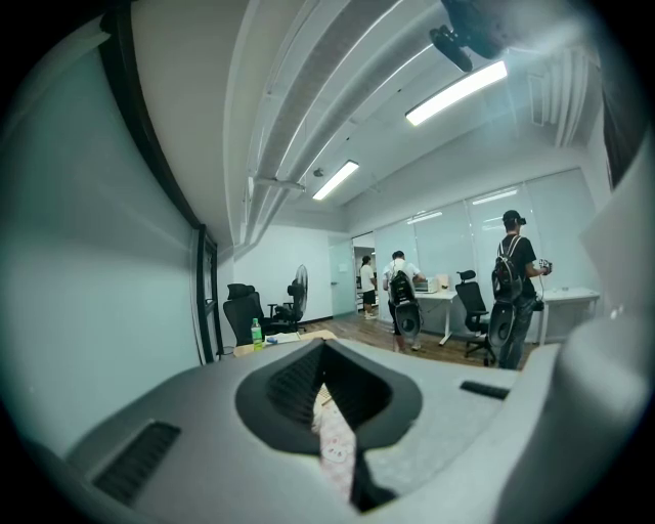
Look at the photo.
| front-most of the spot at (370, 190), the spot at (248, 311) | The spot at (248, 311). |
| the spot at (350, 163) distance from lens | 1.92 m. |
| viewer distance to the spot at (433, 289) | 2.34 m. |
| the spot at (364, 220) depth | 3.98 m. |
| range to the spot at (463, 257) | 2.13 m. |
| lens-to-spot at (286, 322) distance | 2.62 m. |
